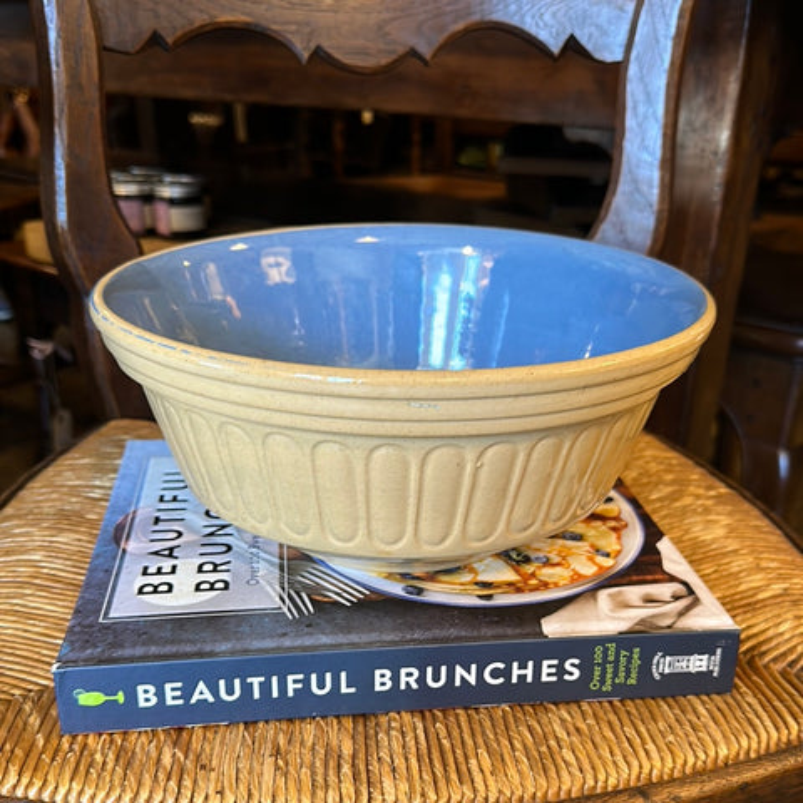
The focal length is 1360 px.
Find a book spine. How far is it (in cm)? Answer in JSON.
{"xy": [390, 681], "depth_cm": 50.0}
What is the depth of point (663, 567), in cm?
54.6
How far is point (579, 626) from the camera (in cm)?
50.4
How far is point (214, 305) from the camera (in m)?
0.613
